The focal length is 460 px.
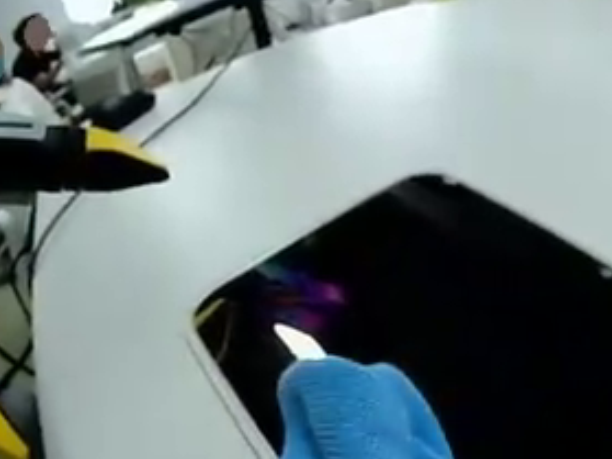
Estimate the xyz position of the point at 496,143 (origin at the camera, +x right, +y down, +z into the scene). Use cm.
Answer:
(12.4, -6.1, 28.9)

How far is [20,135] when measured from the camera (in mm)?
195

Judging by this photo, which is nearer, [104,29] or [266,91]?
[266,91]

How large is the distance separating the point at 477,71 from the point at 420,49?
0.115 meters

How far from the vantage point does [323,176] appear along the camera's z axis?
30.0cm

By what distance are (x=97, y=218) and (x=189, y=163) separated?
0.290 feet

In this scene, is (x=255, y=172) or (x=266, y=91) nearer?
(x=255, y=172)

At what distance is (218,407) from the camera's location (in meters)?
0.176

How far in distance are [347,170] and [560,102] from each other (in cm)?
19.0

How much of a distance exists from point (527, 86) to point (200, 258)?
1.001ft

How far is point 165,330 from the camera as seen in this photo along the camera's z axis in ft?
0.729

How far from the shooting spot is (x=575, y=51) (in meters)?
0.438

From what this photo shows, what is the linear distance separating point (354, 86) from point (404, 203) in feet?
0.733

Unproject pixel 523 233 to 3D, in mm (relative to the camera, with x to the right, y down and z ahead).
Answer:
(104, -1, 207)

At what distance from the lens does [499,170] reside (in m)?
0.262

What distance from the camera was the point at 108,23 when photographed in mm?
2241

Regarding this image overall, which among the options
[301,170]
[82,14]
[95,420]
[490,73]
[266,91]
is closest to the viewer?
[95,420]

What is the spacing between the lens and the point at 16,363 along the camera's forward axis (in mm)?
248

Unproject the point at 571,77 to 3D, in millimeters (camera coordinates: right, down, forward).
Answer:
(239, -156, 371)

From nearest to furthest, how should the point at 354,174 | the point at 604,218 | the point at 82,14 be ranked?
the point at 604,218 → the point at 354,174 → the point at 82,14

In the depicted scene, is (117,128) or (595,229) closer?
(595,229)

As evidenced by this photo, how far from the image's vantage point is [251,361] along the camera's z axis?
0.612 ft

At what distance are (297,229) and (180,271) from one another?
70 millimetres
